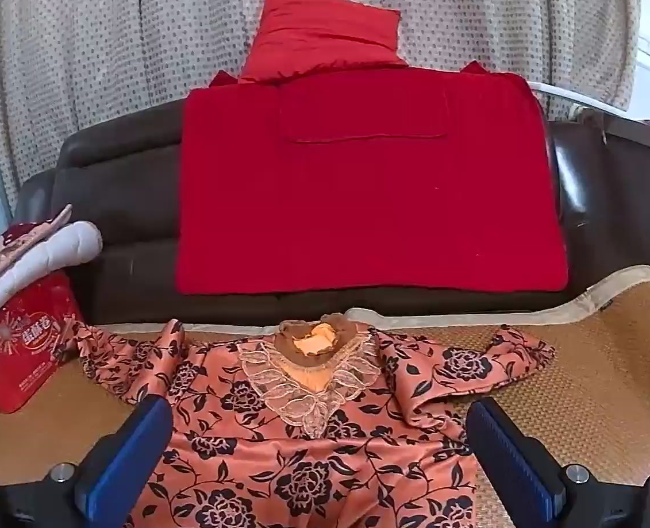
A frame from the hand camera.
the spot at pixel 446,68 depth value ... 1.011 meters
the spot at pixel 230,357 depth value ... 0.562 meters
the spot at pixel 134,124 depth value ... 0.824 meters
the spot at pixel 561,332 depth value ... 0.539 meters
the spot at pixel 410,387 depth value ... 0.423 meters
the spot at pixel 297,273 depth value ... 0.734 meters
